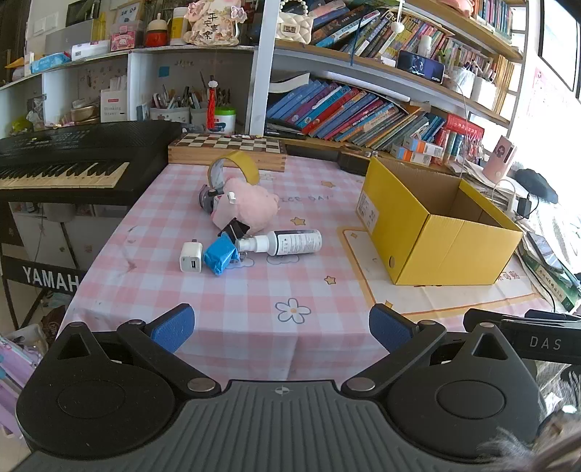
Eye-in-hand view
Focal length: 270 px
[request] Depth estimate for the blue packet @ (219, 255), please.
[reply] 32.6 cm
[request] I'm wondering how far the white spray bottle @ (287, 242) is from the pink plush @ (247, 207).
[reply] 7.2 cm
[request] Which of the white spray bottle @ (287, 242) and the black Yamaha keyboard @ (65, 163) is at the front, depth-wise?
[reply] the white spray bottle
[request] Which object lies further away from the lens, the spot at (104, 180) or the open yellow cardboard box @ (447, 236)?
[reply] the spot at (104, 180)
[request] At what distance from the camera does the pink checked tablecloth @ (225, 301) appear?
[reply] 30.1 cm
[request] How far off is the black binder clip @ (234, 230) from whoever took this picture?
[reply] 35.8 cm
